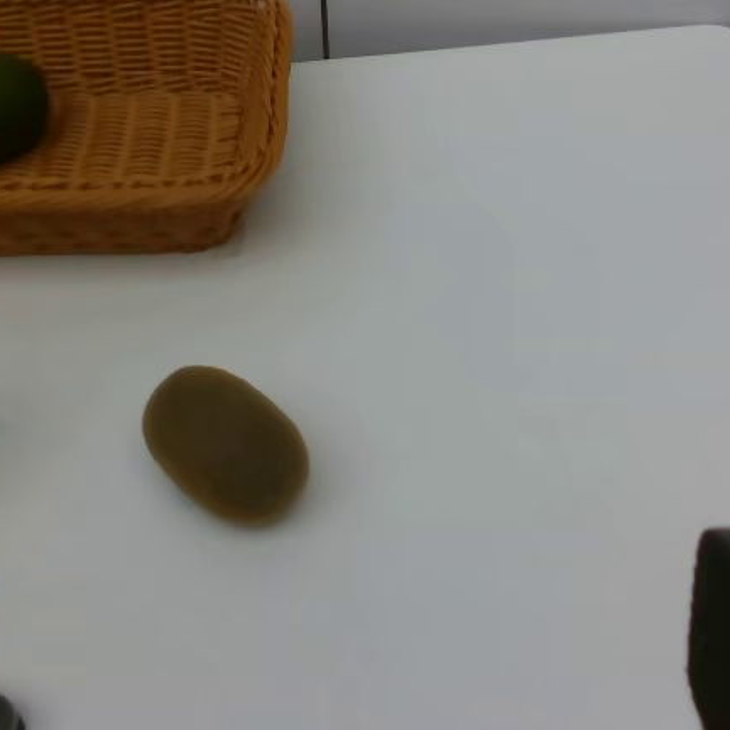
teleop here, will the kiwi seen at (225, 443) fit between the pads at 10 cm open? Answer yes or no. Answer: yes
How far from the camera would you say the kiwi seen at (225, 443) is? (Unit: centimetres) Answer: 42.5 cm
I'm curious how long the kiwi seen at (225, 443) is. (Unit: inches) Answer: 3.2 in
